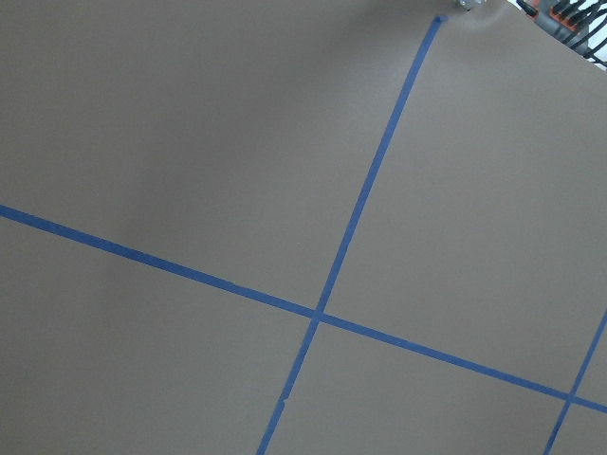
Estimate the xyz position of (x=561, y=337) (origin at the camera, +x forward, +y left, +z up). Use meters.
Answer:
(0.583, -0.341, -0.143)

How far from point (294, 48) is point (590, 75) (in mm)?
373

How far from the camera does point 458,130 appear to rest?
502 mm

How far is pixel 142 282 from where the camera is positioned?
43.6 centimetres

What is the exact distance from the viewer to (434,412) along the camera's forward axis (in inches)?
21.56

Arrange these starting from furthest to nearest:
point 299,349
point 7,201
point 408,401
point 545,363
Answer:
1. point 545,363
2. point 408,401
3. point 299,349
4. point 7,201

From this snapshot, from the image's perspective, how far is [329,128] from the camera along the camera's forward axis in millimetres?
464

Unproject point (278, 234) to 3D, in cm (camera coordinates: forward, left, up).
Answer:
(46.5, 2.7, -0.5)

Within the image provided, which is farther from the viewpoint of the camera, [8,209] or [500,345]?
[500,345]

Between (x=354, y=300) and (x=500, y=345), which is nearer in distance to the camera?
(x=354, y=300)

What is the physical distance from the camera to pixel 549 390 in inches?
23.26

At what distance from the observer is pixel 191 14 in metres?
0.414

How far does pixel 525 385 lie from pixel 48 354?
1.857 feet

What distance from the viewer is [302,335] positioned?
487mm

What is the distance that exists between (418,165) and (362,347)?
0.217 m

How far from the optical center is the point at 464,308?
538 mm

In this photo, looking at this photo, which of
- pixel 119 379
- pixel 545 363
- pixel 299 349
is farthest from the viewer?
pixel 545 363

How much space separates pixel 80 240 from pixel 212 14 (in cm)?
24.8

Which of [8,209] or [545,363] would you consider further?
[545,363]

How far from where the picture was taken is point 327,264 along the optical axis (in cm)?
48.4

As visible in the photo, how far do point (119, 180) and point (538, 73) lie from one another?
48.2cm

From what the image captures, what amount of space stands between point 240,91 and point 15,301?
0.953 feet

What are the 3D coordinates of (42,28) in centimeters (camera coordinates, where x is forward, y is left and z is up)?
(38.5, 23.0, 17.7)
